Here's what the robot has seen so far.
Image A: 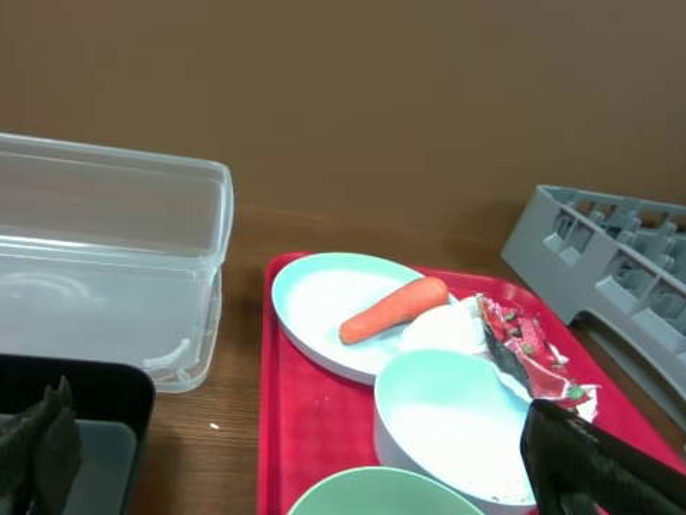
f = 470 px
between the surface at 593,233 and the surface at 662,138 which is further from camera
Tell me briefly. My answer is the surface at 662,138.
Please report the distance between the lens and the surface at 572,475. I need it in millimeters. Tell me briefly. Looks like 82 millimetres.
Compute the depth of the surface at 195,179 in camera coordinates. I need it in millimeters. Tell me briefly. I'd estimate 410 millimetres.
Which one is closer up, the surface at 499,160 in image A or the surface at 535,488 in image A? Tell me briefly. That would be the surface at 535,488 in image A.
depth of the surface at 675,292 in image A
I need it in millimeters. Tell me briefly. Approximately 419 millimetres.
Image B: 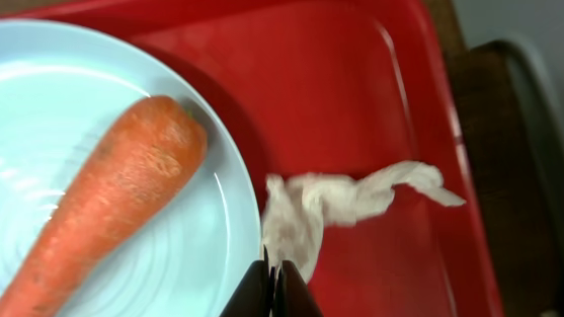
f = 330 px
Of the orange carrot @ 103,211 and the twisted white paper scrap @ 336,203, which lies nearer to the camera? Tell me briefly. That's the orange carrot.
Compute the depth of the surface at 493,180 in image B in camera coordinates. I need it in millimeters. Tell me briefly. Maybe 170 millimetres.
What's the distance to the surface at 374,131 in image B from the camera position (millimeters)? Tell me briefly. Looks like 163 millimetres.
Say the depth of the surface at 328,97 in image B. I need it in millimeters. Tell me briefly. Roughly 161 millimetres.
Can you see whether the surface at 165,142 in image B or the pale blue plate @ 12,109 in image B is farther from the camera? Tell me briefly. The pale blue plate @ 12,109 in image B, I'd say.
